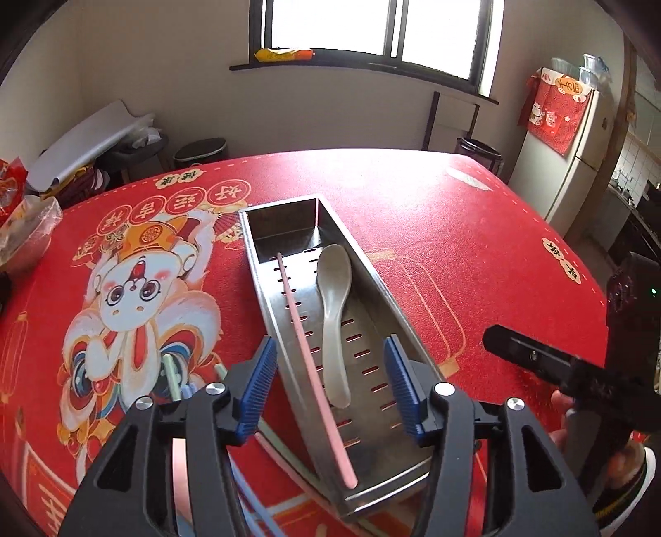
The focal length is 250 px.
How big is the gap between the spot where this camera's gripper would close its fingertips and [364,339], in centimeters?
8.4

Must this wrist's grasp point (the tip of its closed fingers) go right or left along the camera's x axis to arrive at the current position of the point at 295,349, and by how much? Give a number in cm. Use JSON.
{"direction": "left", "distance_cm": 2.7}

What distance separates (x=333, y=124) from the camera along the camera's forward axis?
1076 mm

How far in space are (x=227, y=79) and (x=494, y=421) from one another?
1.241 metres

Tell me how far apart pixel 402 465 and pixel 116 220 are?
49.6 centimetres

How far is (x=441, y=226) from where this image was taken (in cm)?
32.9

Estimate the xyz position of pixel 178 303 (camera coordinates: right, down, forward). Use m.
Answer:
(-0.147, 0.028, 0.218)

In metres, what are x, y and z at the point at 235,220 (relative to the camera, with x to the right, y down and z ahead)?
(-0.120, -0.071, 0.309)

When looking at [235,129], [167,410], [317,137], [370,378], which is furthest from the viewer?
[317,137]

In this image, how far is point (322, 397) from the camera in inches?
6.69

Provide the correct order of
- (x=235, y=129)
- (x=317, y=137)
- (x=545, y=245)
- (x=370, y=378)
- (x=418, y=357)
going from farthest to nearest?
(x=317, y=137)
(x=235, y=129)
(x=545, y=245)
(x=370, y=378)
(x=418, y=357)

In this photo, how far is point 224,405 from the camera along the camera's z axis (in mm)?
70

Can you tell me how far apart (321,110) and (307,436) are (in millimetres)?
1238

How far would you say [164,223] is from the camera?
303 mm

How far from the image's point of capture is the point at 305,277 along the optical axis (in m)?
0.250

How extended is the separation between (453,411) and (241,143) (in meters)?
1.246

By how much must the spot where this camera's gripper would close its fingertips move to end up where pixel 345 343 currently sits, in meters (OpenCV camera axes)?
(0.014, 0.021, 0.074)

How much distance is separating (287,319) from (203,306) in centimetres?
8.3

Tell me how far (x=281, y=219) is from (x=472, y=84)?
5.792 feet

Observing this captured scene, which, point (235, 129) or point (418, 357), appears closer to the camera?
point (418, 357)

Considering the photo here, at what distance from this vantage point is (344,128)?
3.627 ft

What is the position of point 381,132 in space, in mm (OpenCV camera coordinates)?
(279, -745, 1165)

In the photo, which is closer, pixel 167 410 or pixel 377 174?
pixel 167 410

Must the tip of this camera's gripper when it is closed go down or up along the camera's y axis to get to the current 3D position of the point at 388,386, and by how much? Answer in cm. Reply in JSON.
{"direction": "down", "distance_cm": 5.1}

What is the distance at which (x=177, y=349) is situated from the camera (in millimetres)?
186

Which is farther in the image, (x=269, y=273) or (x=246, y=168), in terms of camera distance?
(x=246, y=168)

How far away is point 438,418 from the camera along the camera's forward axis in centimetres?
6.5
